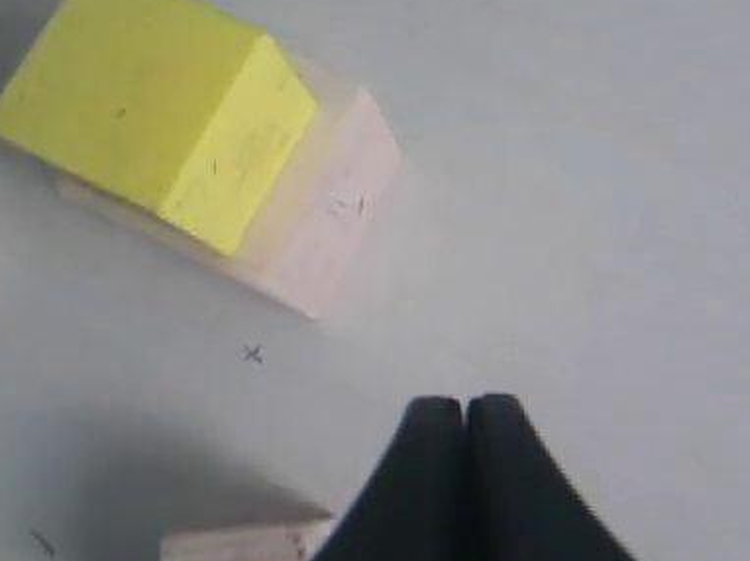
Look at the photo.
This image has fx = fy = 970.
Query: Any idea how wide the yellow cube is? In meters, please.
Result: 0.080 m
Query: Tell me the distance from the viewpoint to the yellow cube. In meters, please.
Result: 0.269 m
